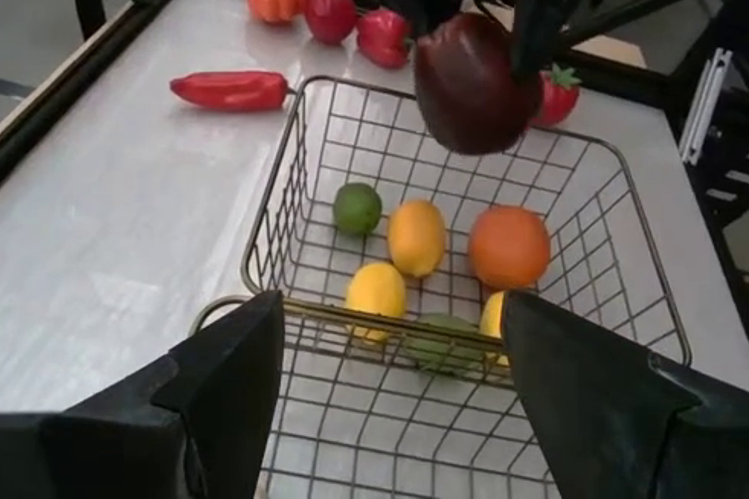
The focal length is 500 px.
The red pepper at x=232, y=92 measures 4.1 centimeters across.
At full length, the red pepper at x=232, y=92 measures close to 12.4 centimeters.
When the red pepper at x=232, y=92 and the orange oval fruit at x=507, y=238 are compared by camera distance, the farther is the red pepper.
